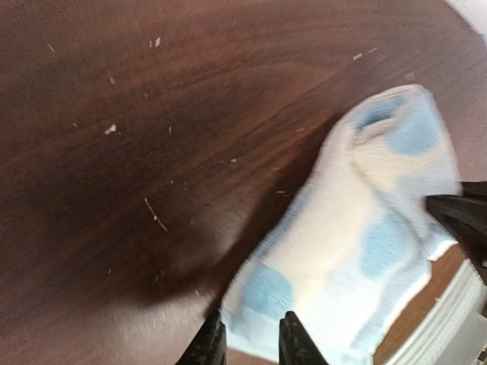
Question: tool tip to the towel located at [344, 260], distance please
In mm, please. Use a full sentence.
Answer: Measured at the fingertips, my distance to the towel located at [344, 260] is 67 mm.

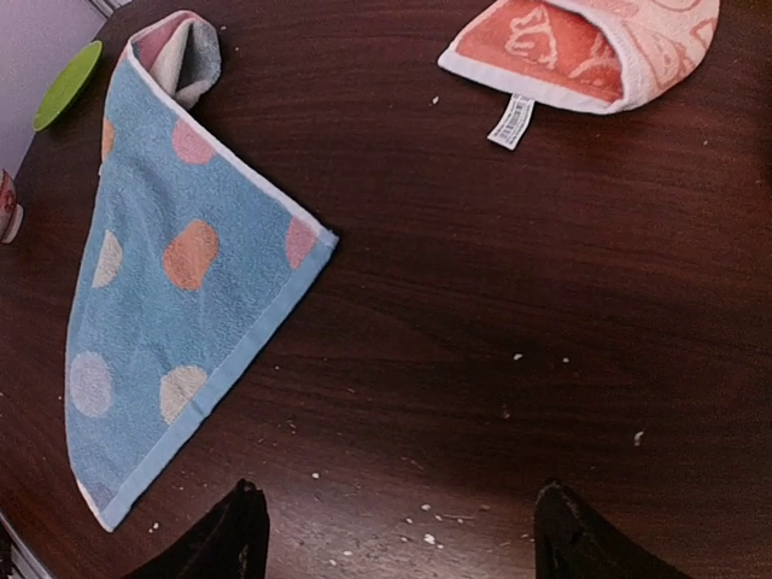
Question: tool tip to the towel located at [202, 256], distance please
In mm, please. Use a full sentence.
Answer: Measured at the fingertips, my distance to the towel located at [202, 256] is 198 mm.

